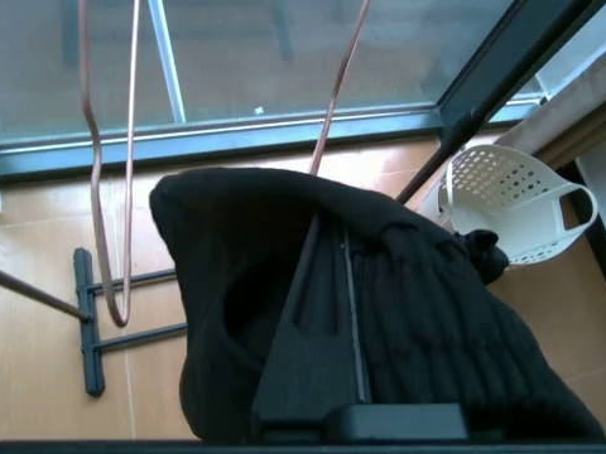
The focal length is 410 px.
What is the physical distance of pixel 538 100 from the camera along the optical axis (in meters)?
1.67

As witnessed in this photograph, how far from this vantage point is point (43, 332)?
113.5 cm

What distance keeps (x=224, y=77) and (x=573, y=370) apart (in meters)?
1.48

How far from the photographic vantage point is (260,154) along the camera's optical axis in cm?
143.3

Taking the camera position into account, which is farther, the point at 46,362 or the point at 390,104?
the point at 390,104

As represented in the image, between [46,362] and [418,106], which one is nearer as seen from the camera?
[46,362]

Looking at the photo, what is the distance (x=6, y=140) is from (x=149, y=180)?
402 millimetres

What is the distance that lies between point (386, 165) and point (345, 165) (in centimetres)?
16.3

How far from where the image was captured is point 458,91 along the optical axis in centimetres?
144.1

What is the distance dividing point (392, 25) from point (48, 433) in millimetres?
1393

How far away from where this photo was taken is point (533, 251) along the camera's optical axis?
48.33 inches

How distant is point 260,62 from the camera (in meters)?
1.17

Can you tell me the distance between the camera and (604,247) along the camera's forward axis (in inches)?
59.52

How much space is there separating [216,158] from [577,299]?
1.39m

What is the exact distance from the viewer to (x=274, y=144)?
4.627ft

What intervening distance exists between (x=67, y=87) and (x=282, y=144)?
2.080ft

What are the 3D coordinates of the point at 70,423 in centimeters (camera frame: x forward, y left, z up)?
(106.8, 58.7, -49.7)

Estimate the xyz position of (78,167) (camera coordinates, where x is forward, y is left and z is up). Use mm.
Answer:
(1273, 670, 181)

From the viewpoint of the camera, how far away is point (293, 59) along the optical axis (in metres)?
1.19

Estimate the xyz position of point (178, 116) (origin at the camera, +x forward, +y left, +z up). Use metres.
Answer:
(1.320, 0.388, 0.348)
